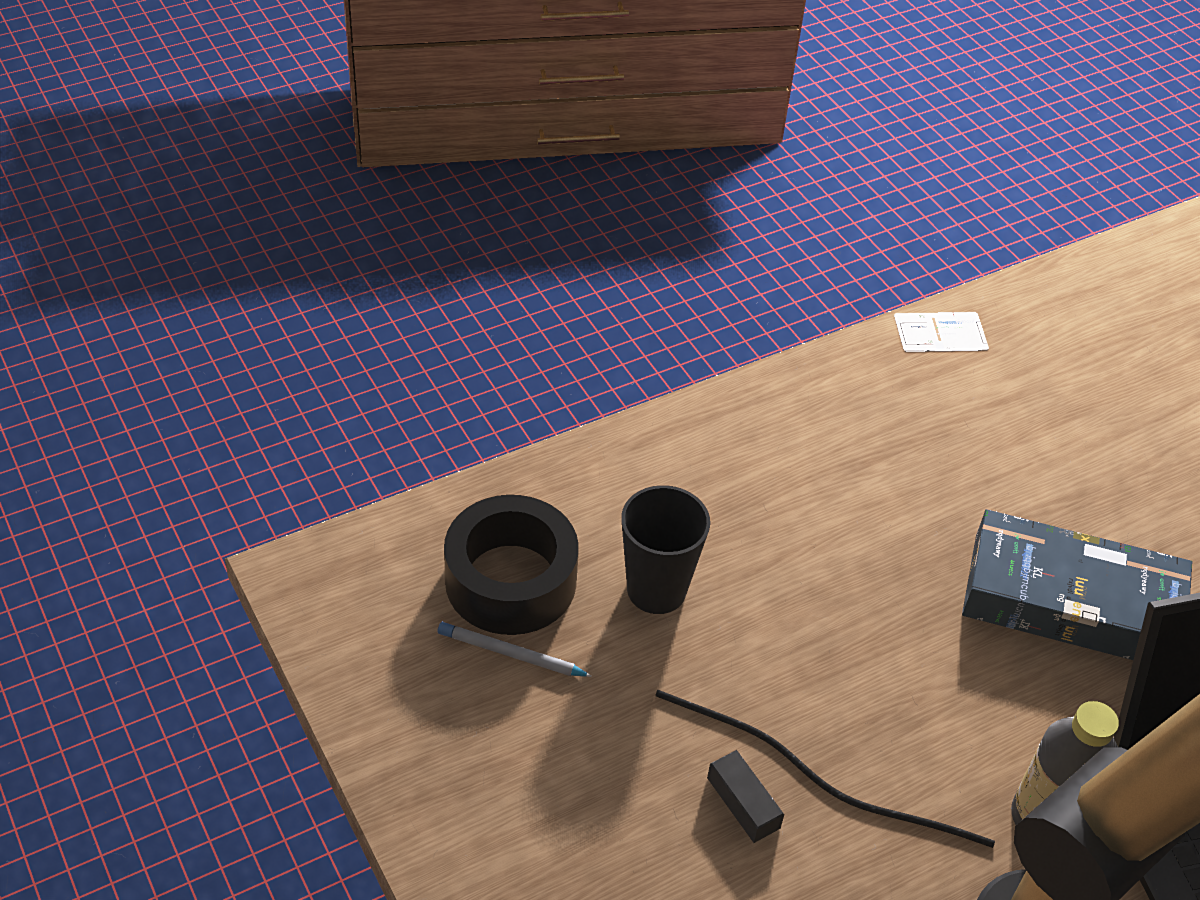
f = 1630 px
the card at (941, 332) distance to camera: 1.6 m
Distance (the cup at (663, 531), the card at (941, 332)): 0.4 m
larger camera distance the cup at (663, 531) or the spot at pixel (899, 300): The spot at pixel (899, 300)
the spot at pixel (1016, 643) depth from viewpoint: 1.4 m
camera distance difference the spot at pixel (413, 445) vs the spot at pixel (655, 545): 1.1 m
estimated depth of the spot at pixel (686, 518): 1.4 m
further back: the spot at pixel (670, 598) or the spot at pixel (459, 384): The spot at pixel (459, 384)
